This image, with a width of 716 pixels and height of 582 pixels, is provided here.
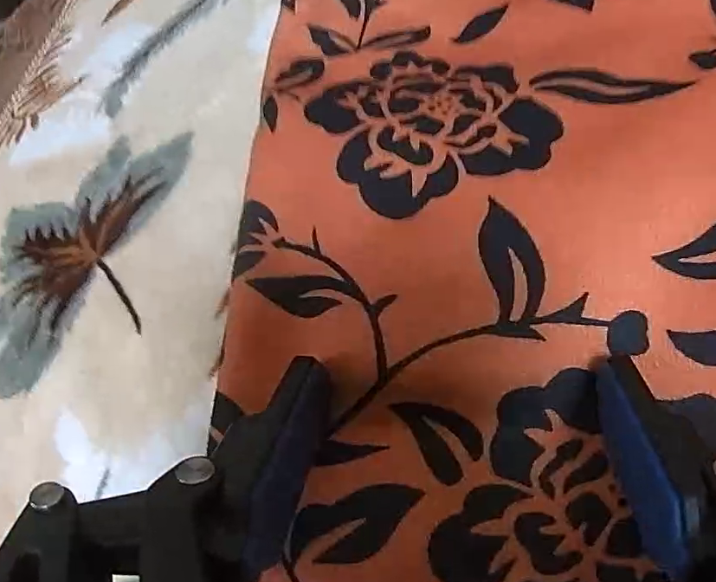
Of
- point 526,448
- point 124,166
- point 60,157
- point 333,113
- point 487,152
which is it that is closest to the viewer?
point 526,448

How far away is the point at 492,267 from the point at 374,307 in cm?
3.0

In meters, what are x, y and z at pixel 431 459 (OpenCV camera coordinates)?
(0.015, 0.037, 0.110)

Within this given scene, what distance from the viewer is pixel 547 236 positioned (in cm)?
12.2

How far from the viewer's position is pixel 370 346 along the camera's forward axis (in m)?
0.126

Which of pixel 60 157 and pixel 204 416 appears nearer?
pixel 204 416

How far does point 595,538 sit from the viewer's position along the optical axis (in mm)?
92

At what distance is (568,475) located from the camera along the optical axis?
0.100 meters

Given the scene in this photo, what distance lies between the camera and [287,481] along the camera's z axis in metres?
0.091

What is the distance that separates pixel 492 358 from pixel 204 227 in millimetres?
128

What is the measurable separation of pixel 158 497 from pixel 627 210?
11.8 centimetres

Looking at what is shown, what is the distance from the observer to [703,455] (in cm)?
7.1

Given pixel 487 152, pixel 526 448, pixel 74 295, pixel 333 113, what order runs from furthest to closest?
pixel 74 295 → pixel 333 113 → pixel 487 152 → pixel 526 448

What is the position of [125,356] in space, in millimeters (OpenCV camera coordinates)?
(-89, 26, 188)

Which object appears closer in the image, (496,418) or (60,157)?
(496,418)

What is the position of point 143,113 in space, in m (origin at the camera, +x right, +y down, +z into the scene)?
(-0.117, -0.089, 0.255)

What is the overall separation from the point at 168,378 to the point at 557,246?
0.134 m

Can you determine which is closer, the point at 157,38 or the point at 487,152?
the point at 487,152

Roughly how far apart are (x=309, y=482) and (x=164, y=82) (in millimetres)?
230

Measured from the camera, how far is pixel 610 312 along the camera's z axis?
11.0 cm

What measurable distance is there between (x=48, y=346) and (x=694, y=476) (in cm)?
23.7

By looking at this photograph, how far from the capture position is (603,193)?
0.397 ft

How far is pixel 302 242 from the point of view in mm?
145
